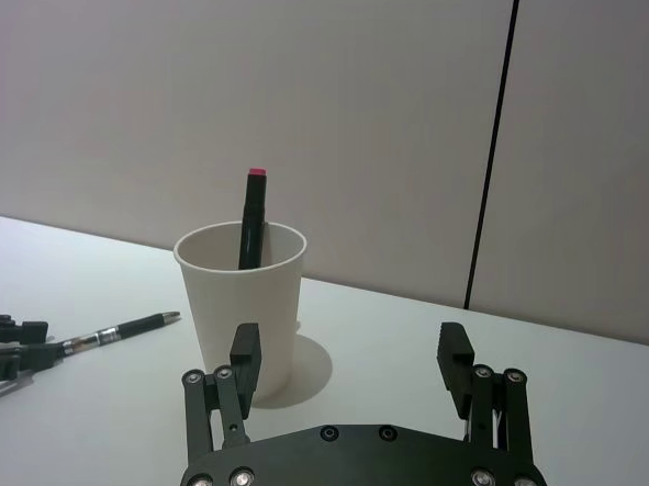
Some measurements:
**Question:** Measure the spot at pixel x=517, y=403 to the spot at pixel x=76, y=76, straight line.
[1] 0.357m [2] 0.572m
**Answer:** [2] 0.572m

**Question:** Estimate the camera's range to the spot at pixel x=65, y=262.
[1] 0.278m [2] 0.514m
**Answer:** [2] 0.514m

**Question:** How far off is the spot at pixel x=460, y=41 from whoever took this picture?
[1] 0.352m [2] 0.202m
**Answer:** [1] 0.352m

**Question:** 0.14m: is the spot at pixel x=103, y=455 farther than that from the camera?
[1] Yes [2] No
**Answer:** [1] Yes

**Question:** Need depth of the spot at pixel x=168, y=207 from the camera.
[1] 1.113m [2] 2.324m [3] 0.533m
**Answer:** [3] 0.533m

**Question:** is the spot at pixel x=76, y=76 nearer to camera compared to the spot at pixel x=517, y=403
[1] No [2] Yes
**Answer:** [1] No

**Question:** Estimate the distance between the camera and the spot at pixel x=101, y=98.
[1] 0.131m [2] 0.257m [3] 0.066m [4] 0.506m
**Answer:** [4] 0.506m

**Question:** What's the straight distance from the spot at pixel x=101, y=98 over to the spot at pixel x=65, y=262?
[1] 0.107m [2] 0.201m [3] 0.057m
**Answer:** [2] 0.201m

